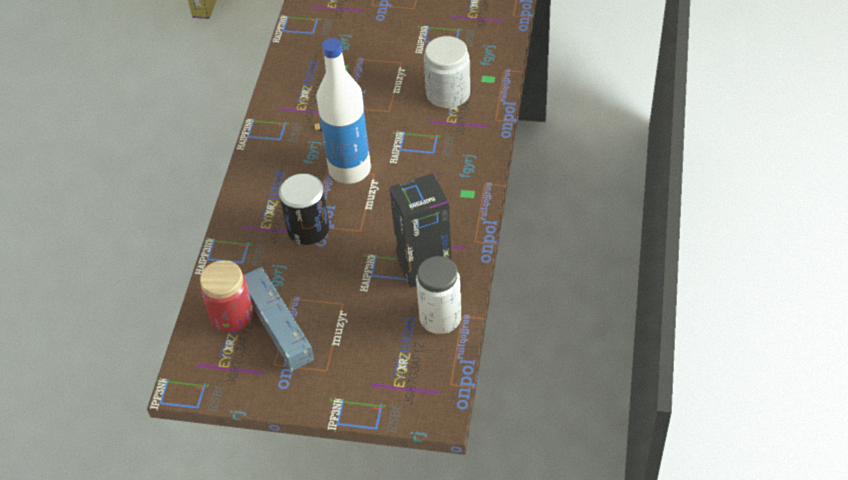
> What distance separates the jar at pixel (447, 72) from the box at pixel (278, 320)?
1.9 feet
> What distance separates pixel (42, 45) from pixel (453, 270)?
6.5 feet
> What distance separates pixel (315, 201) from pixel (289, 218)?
0.2 feet
